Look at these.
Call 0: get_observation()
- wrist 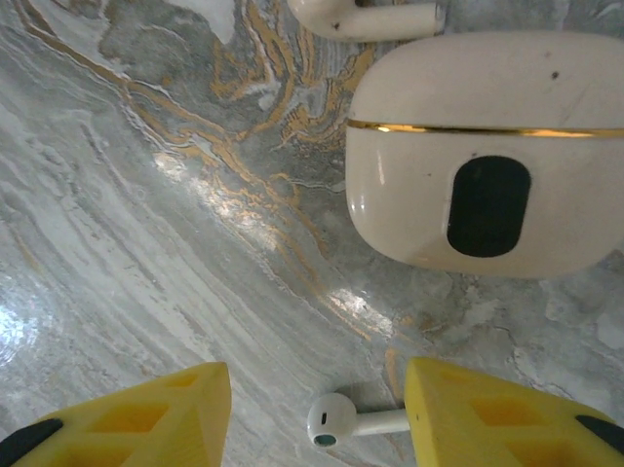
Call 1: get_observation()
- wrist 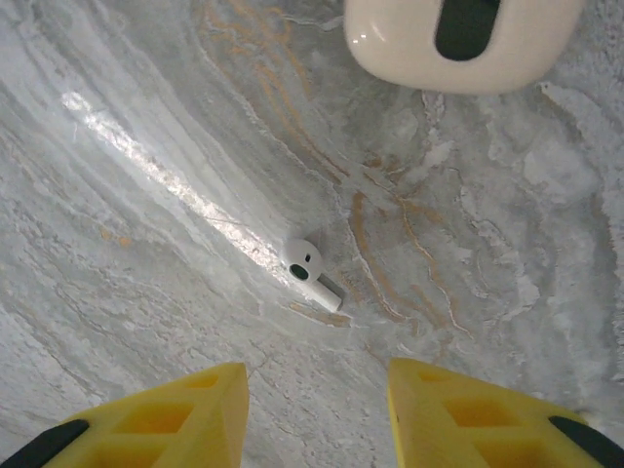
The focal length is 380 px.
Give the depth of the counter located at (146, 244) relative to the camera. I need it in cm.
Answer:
13.9 cm
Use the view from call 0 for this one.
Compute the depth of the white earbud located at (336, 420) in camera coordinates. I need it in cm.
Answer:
11.4 cm
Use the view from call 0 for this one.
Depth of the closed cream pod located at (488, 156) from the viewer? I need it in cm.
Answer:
6.3 cm
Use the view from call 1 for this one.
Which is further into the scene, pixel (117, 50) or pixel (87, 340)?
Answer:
pixel (87, 340)
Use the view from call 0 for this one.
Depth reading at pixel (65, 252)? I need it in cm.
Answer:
13.1 cm
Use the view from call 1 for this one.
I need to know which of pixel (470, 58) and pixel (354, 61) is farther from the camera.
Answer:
pixel (354, 61)
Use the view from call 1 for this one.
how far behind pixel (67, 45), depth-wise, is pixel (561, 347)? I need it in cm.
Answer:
2.9 cm
